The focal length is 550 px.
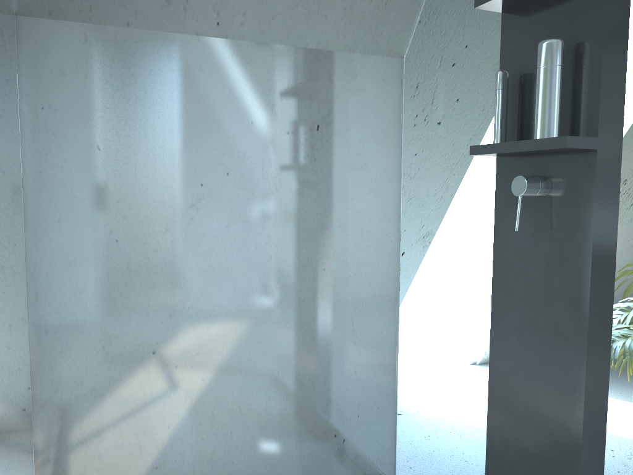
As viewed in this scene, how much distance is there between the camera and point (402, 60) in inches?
63.1

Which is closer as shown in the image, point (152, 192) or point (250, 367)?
point (152, 192)

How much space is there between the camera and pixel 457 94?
4.51ft

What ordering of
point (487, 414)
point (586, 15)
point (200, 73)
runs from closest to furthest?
point (586, 15) < point (487, 414) < point (200, 73)

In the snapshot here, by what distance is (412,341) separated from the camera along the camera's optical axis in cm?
160

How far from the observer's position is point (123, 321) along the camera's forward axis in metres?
1.36

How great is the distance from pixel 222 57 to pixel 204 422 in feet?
3.14

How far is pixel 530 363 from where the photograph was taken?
1.09 meters

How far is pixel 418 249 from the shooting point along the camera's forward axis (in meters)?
1.56

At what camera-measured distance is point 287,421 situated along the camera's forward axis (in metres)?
1.56

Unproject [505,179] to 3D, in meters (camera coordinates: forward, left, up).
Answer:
(1.14, -0.39, 0.12)

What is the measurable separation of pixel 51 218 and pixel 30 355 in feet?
1.08

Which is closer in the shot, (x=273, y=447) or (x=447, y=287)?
(x=447, y=287)

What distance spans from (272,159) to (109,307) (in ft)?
1.84

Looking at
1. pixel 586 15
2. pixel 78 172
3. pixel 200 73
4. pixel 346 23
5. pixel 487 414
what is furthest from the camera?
pixel 346 23

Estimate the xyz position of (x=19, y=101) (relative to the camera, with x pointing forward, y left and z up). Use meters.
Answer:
(1.24, 0.67, 0.31)

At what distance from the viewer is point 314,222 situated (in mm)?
1539

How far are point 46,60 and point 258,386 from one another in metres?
0.97

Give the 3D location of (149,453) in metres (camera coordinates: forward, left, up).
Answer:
(1.42, 0.43, -0.56)

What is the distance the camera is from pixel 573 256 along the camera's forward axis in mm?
986

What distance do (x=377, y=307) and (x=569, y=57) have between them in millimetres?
890

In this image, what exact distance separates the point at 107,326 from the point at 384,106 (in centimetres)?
96

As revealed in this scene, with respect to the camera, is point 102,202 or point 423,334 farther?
point 423,334
